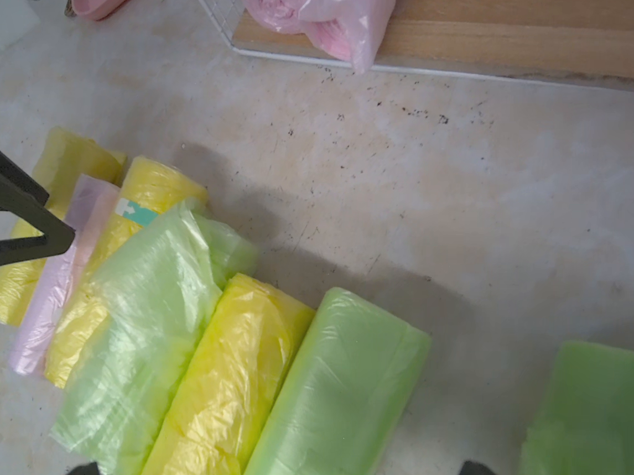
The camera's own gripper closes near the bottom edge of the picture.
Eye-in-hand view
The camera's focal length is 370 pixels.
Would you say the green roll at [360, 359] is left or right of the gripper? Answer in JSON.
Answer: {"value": "right"}
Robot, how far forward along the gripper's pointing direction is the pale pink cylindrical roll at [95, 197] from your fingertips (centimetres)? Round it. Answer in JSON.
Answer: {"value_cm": 17}
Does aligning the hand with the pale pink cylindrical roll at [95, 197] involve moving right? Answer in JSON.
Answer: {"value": false}
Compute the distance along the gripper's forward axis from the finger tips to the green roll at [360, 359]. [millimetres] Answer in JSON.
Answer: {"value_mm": 55}
